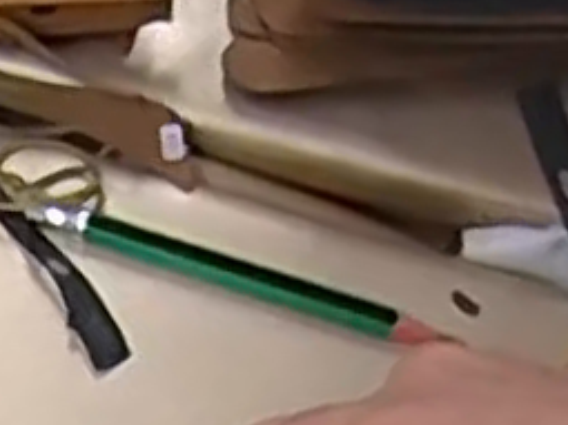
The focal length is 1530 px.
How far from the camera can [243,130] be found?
0.375 m

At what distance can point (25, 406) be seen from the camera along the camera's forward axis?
344 millimetres

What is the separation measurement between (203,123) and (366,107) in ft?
0.132

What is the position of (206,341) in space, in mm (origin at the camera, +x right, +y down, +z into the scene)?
(-18, 29, 353)

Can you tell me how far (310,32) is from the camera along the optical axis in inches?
14.61

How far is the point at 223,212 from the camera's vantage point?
370 mm

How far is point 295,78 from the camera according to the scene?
1.208 feet

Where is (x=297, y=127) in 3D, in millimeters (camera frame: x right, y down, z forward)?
(3, -21, 377)

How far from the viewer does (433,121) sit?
38.0cm

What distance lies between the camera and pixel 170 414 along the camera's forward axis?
13.67 inches

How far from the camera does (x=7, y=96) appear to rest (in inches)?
14.63

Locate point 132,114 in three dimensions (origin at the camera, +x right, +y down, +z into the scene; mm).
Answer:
(-37, -24, 372)

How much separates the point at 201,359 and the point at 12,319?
0.146ft

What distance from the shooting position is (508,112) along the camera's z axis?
382 mm

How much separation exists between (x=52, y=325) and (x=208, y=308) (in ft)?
0.119

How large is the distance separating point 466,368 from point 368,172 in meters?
0.107
